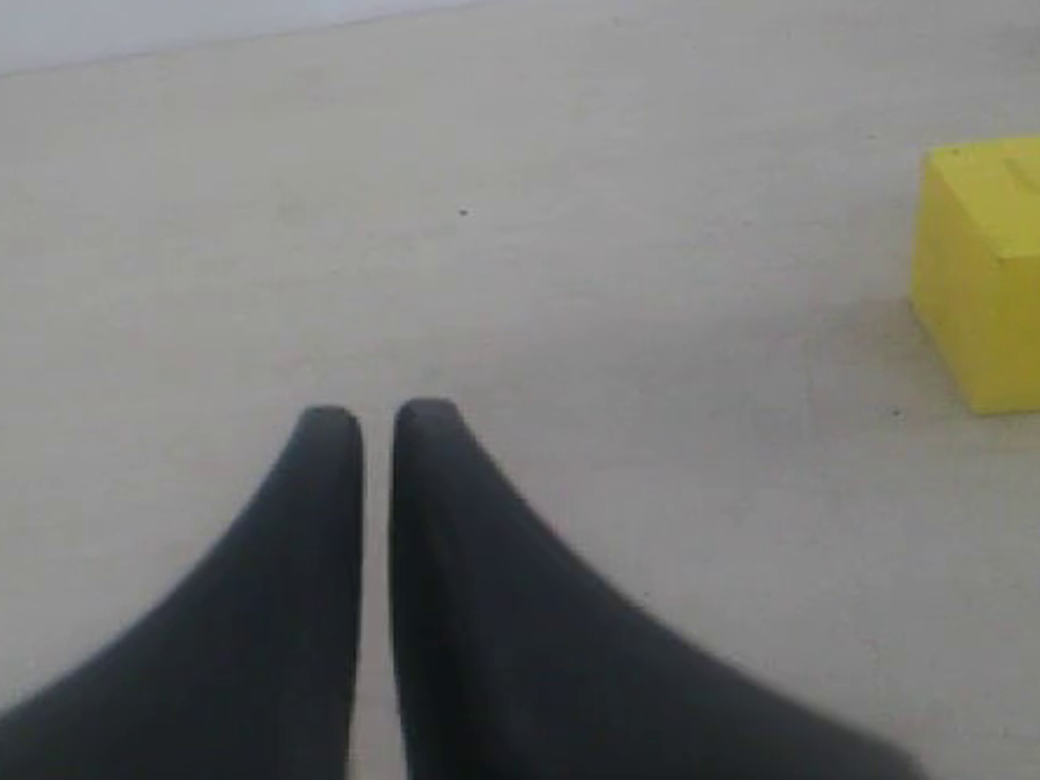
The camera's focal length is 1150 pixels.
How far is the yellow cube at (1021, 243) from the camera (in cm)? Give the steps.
Physical size ≈ 8.2 cm
Edge pixels: (1021, 139), (1021, 408)
Size in the image = 408 - 139 = 269 px
Distance from the camera = focal length * physical size / size in the image = 1150 * 8.2 / 269 = 35.1 cm
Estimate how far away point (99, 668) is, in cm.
6.7
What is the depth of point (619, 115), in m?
0.535
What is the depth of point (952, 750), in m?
0.267
